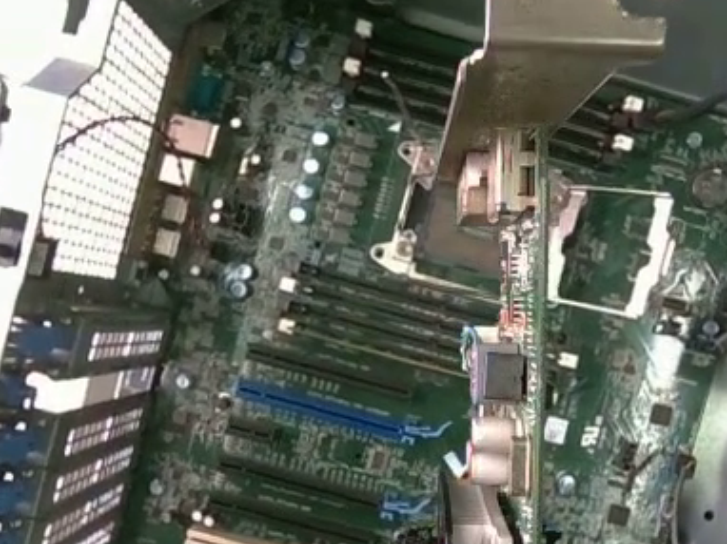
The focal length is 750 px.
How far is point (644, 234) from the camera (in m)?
0.398
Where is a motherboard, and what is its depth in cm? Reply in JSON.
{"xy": [334, 295], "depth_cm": 39.5}
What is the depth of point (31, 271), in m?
0.255
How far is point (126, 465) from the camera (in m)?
0.383
